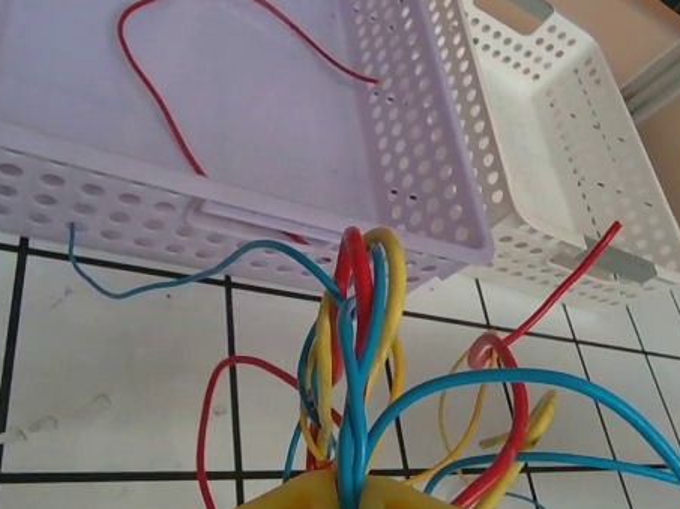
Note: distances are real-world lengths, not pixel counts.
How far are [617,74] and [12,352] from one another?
82.9cm

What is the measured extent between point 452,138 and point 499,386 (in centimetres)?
16.6

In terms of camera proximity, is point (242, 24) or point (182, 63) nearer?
point (182, 63)

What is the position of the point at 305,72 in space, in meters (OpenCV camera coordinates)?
(-0.025, -0.132, 0.443)

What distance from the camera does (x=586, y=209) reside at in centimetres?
55.8

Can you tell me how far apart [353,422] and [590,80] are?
23.61 inches

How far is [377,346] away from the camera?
0.306ft

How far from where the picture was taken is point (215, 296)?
1.011 feet

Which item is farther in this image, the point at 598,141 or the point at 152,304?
the point at 598,141

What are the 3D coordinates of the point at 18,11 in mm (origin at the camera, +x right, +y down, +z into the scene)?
(-174, -131, 325)

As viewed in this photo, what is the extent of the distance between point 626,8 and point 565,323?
460mm

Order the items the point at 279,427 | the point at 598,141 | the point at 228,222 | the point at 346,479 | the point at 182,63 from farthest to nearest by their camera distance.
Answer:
1. the point at 598,141
2. the point at 182,63
3. the point at 279,427
4. the point at 228,222
5. the point at 346,479

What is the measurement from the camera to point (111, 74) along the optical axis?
34.0 cm

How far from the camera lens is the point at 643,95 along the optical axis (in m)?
0.84

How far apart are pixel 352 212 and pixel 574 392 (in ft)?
0.71

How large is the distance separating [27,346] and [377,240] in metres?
0.20

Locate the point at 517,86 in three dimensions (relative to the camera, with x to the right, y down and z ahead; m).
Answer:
(0.184, -0.174, 0.629)

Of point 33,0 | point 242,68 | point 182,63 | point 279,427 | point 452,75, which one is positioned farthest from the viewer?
point 452,75

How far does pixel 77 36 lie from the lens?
34.0 centimetres

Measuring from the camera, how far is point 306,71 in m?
0.44

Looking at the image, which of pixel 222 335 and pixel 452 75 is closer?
pixel 222 335

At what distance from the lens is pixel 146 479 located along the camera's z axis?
0.24 meters

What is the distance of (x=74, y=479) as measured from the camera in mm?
228
